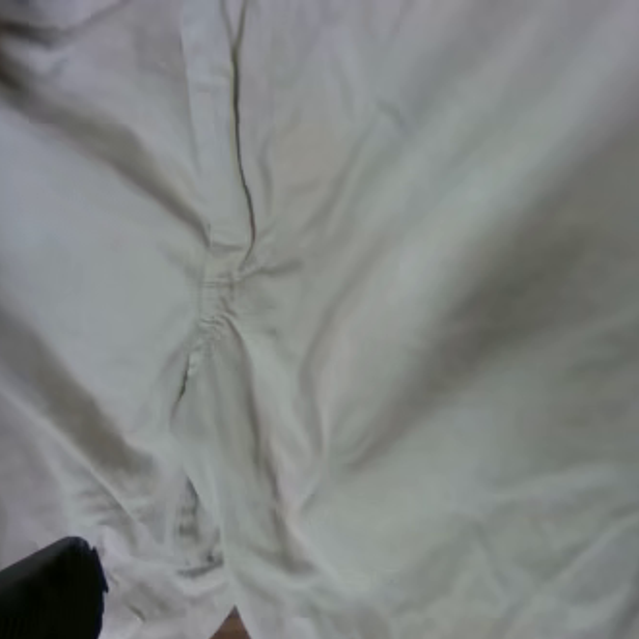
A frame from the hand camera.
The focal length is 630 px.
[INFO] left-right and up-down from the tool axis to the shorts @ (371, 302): left 0.01 meters, down 0.03 meters
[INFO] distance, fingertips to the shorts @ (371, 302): 0.20 meters
